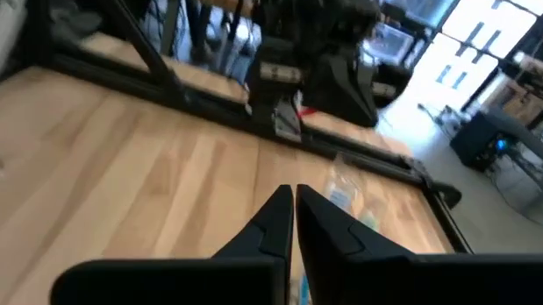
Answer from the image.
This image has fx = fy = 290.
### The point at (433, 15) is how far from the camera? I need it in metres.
Approximately 3.940 m.

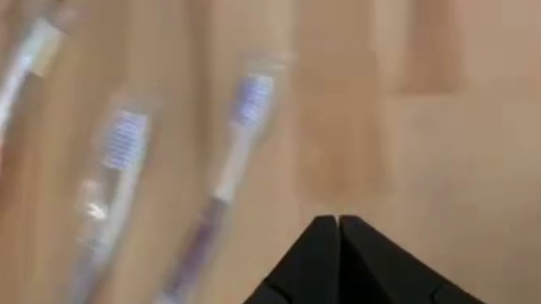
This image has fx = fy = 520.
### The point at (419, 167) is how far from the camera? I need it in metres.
Approximately 0.244 m.

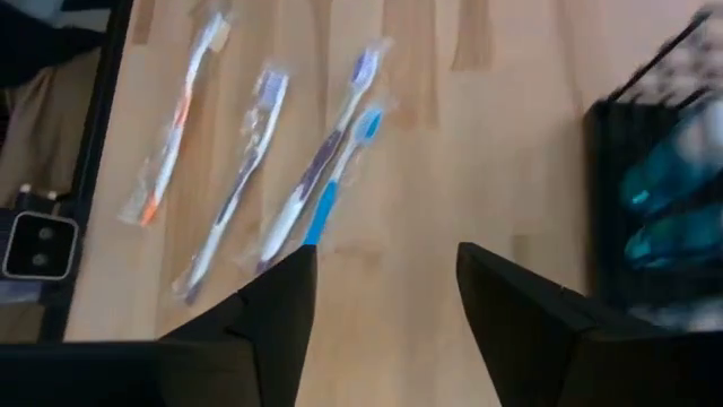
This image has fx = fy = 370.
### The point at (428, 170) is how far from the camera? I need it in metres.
Approximately 0.270 m.

